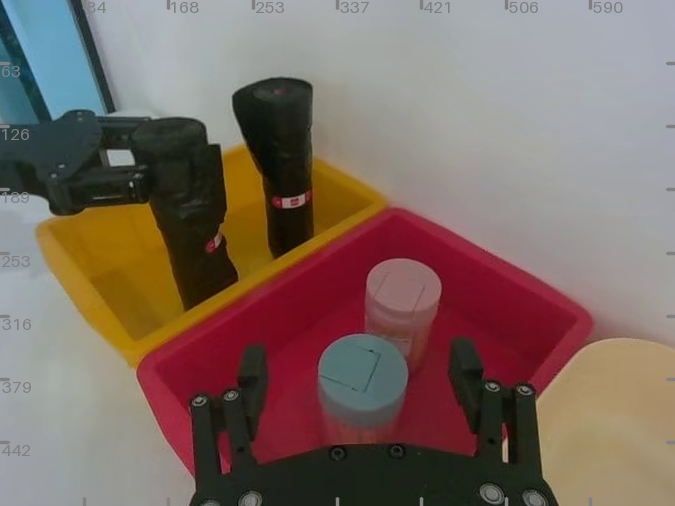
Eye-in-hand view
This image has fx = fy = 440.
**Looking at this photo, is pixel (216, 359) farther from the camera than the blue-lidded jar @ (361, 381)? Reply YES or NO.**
YES

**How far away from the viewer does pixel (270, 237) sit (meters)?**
Approx. 0.400 m

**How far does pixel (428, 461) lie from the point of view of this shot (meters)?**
Approx. 0.106 m

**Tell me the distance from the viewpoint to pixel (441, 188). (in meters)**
Approx. 0.344 m

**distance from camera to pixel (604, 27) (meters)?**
Approx. 0.218 m

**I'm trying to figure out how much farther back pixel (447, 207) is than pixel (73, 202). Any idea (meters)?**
Approx. 0.099 m

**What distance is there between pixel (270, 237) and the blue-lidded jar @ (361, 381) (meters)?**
Approx. 0.202 m

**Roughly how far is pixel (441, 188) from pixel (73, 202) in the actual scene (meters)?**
Approx. 0.253 m

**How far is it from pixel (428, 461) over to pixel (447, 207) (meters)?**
Approx. 0.266 m

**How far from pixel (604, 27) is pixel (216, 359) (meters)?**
Approx. 0.294 m

